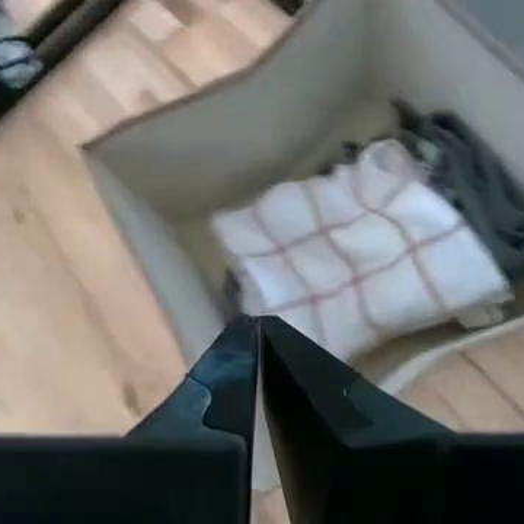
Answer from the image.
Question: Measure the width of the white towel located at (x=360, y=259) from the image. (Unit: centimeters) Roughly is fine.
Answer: Around 20 cm, I'd say.

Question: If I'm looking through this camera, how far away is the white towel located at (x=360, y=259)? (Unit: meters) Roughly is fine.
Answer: Looks like 0.43 m.

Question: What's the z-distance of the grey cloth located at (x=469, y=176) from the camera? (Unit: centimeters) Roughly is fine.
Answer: I'd estimate 40 cm.

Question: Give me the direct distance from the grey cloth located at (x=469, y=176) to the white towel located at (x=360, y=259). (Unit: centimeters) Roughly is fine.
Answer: That's roughly 11 cm.

